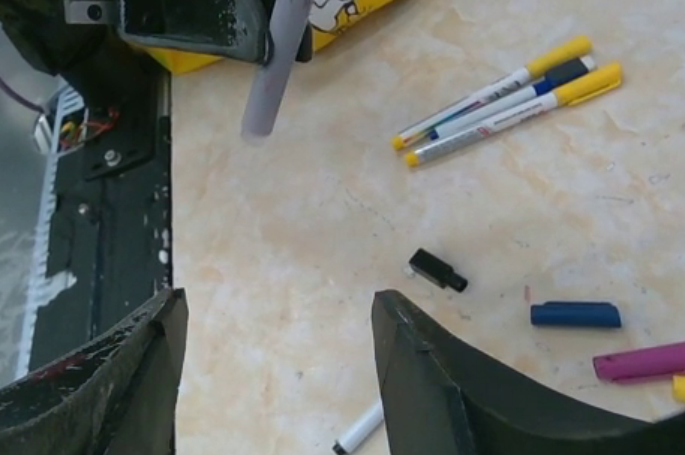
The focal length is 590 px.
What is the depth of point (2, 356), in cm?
44.0
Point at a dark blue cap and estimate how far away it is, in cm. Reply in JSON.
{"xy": [558, 313], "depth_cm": 29.8}
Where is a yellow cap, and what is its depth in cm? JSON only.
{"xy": [604, 80], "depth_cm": 35.6}
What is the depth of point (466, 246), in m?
0.35
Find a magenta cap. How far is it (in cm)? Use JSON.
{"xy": [661, 361], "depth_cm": 26.9}
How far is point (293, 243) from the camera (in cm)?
39.7
